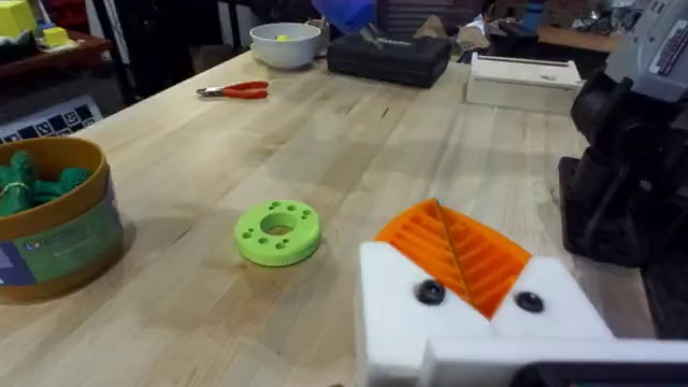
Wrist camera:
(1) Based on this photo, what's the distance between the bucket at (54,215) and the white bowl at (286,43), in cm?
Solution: 58.5
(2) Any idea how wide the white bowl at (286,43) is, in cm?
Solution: 14.7
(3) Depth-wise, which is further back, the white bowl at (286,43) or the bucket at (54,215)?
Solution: white bowl
